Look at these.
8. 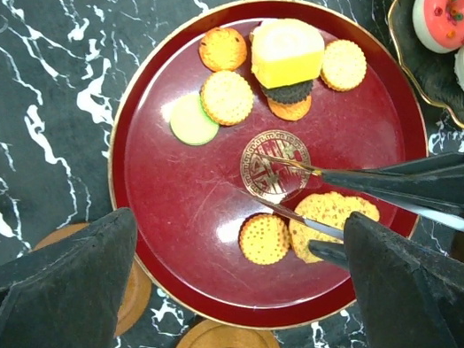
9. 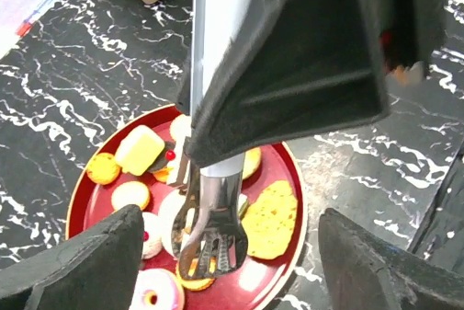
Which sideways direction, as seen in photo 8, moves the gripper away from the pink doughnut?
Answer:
Left.
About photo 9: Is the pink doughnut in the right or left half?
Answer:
Left.
